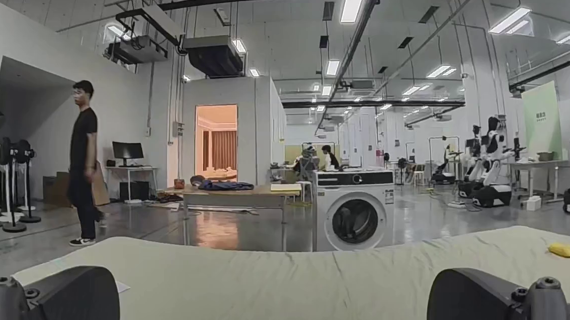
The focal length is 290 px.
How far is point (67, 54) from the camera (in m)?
4.246
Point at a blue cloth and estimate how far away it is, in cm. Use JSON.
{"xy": [209, 184], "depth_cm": 198.4}
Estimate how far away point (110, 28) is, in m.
7.479
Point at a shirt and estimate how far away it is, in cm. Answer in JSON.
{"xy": [78, 151], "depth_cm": 251.5}
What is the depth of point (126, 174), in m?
5.759
